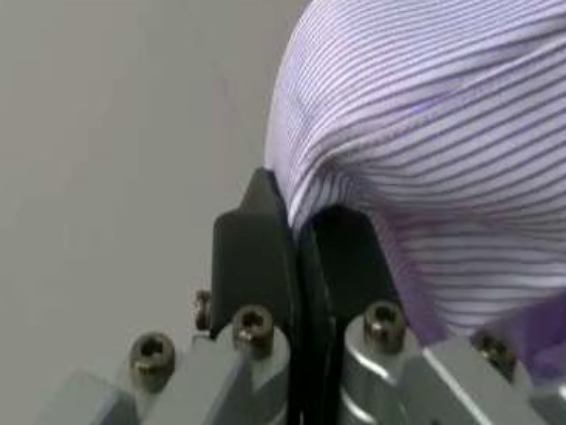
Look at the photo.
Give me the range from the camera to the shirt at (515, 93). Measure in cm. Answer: 11.0 centimeters.
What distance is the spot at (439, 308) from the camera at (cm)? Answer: 13.6 centimeters.
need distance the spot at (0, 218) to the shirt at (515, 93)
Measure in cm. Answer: 66.9 centimeters.
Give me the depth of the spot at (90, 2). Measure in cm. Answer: 59.4 centimeters.
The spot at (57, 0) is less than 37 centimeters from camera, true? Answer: No.
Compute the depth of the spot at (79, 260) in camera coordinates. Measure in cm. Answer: 67.7 centimeters.
